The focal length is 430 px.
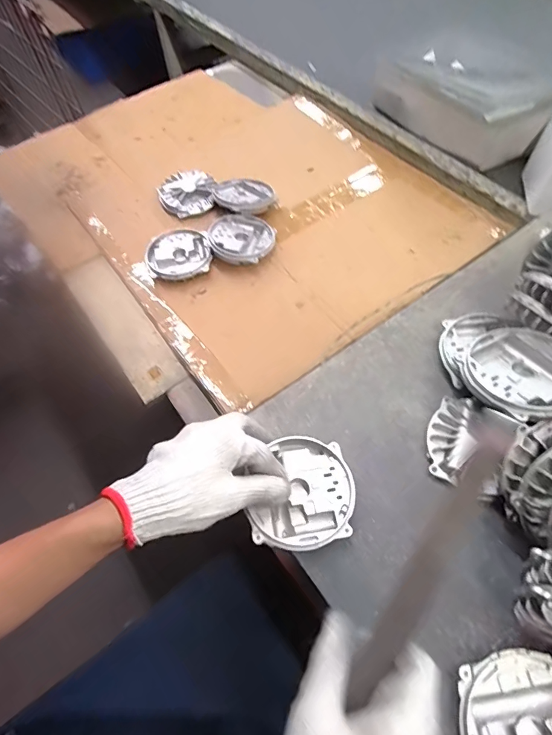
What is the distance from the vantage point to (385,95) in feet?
2.87

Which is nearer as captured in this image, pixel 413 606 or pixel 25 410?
pixel 413 606

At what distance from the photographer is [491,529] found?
415mm

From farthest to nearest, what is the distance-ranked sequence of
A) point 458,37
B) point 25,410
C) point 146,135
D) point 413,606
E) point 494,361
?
1. point 458,37
2. point 25,410
3. point 146,135
4. point 494,361
5. point 413,606

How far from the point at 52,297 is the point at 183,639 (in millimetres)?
1018

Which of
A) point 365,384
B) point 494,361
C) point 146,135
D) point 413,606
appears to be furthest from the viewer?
point 146,135

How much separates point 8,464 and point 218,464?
1.13 m

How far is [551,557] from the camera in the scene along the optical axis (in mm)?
325

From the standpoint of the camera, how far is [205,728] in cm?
42.2

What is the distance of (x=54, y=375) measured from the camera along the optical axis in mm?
1230

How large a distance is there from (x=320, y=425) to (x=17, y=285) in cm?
112.2

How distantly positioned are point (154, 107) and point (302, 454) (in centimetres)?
91.4

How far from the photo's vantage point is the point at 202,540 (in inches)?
27.42

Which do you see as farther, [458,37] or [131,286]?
[458,37]

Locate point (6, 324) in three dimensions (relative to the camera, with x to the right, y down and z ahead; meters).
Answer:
(-0.766, -0.121, 1.219)

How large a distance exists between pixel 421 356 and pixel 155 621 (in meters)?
0.45

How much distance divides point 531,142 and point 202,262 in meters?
0.63

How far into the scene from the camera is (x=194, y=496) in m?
0.34

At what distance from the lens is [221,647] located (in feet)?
1.64

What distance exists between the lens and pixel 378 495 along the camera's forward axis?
442mm

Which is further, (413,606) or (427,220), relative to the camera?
(427,220)

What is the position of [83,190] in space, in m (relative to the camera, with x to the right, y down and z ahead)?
(-0.393, -0.361, 0.875)

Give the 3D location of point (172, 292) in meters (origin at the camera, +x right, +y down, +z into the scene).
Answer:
(-0.168, -0.121, 0.697)
